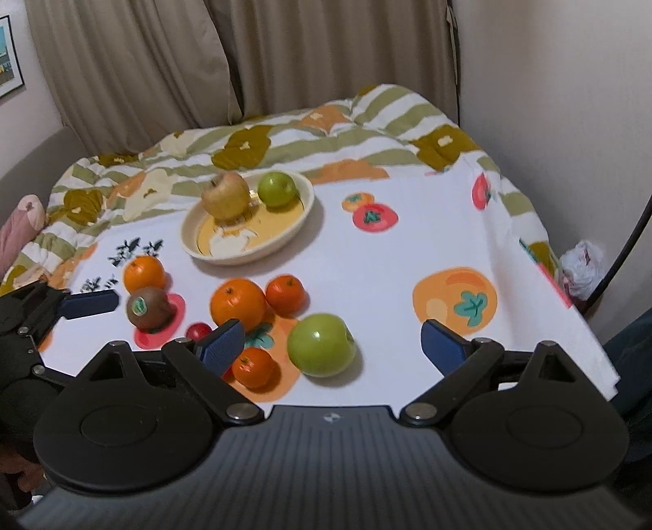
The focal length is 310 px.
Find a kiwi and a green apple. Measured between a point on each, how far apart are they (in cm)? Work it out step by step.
Kiwi: at (150, 312), depth: about 29.8 cm
Green apple: at (320, 343), depth: about 22.7 cm
Difference across the image: about 19.7 cm
Depth difference = 29.8 - 22.7 = 7.1 cm
Total distance = sqrt(difference across the image^2 + depth difference^2) = sqrt(19.7^2 + 7.1^2) = 20.9 cm
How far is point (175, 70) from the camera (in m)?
1.113
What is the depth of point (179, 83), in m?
1.167
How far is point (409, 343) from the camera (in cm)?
26.2
